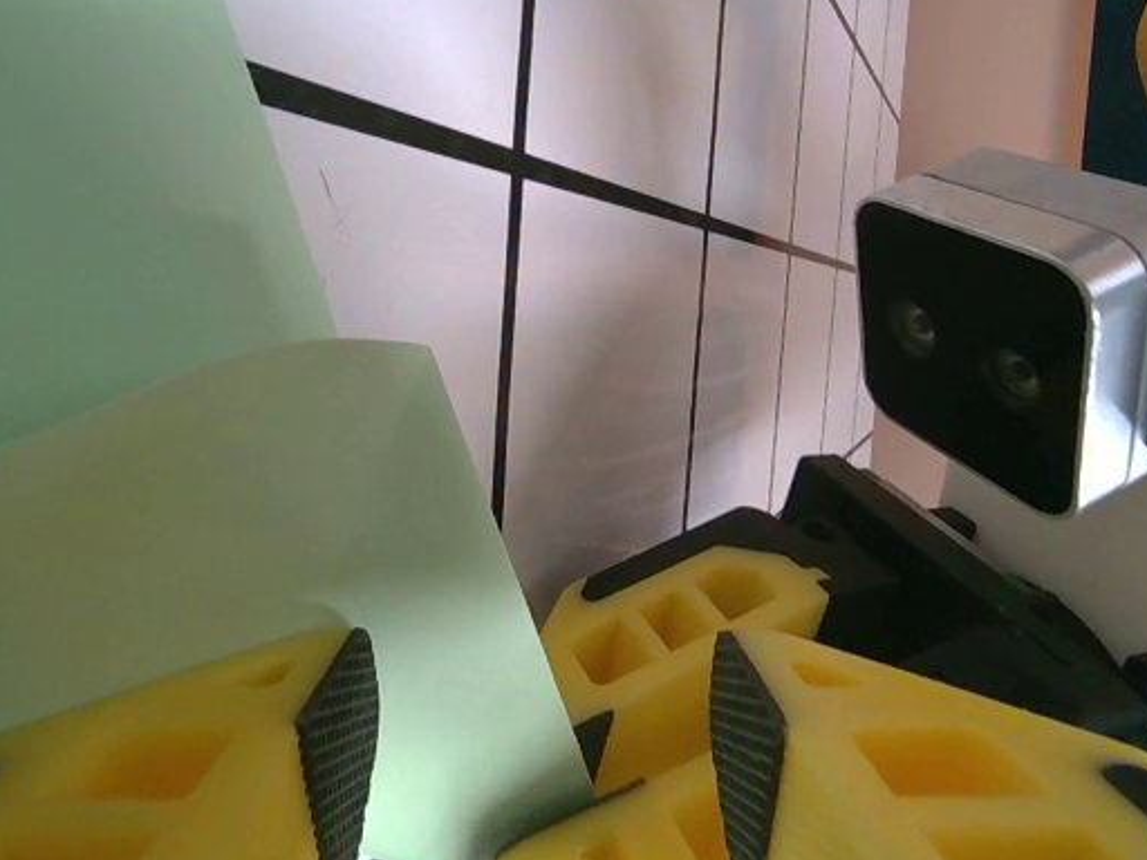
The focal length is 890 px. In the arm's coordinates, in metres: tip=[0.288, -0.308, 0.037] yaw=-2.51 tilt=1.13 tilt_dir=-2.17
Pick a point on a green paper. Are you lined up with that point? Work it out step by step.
Green paper: at (57, 227)
Spot straight below the gripper: (452, 645)
Error right in the image ≈ -0.032 m
Error up in the image ≈ 0.047 m
Image right, in the arm's axes = (cos(yaw), sin(yaw)) = (cos(-2.51), sin(-2.51)) = (-0.807, -0.590)
Image up, in the arm's axes = (-sin(yaw), cos(yaw)) = (0.590, -0.807)
Move = error right × image right + error up × image up = -0.032 × (-0.807, -0.590) + 0.047 × (0.590, -0.807) = (0.054, -0.019) m
Goal = tip + move = (0.288, -0.308) + (0.054, -0.019) = (0.342, -0.327) m
Length of the move = √(0.054² + (-0.019)²) = 0.057 m
Lined up (within 0.02 m)? 0.057 ≥ 0.02, so no
